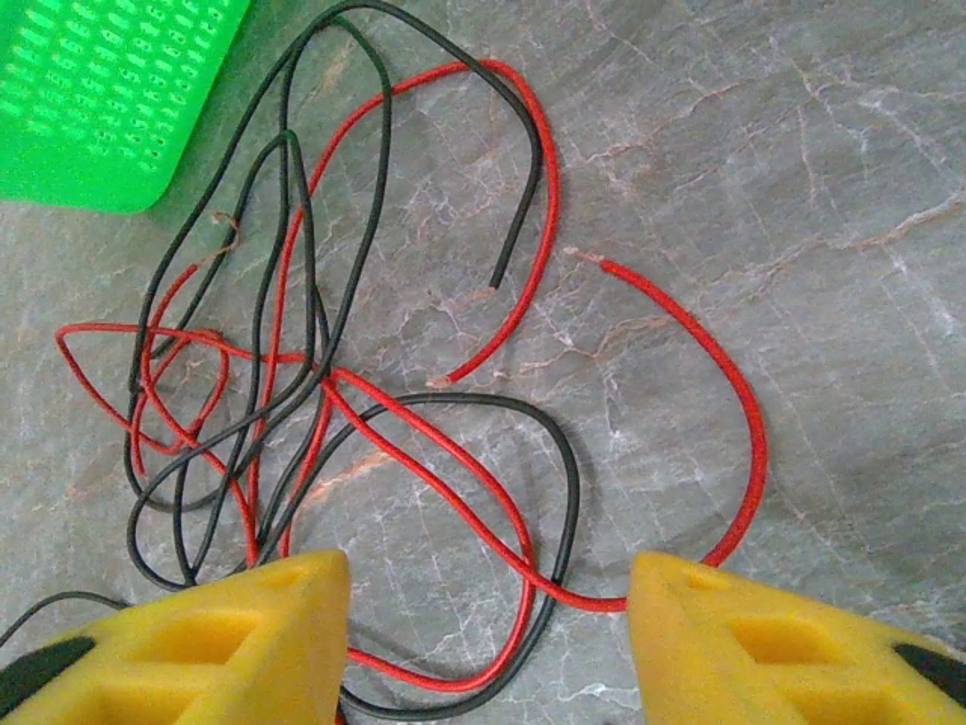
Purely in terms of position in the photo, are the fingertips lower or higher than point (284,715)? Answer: higher
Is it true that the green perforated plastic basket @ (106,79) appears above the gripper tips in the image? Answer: yes
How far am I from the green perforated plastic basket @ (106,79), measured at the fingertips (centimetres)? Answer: 27.7
